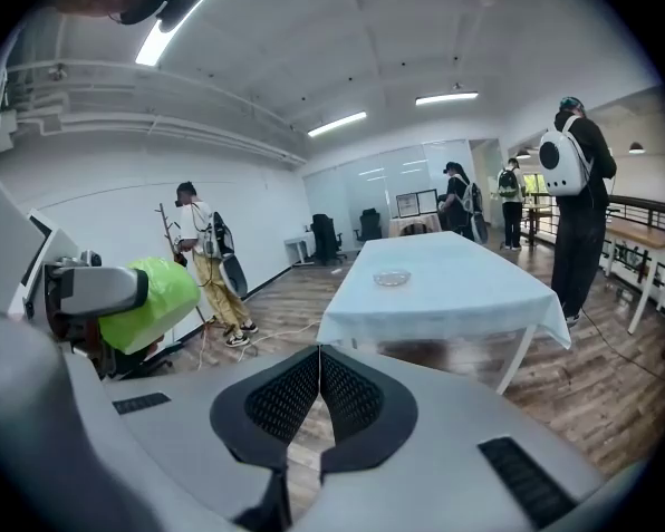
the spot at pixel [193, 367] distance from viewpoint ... 127 cm.
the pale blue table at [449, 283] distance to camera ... 56 cm.
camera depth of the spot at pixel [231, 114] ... 215 cm.
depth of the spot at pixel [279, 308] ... 223 cm.
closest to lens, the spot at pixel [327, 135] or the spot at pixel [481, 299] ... The spot at pixel [481, 299].
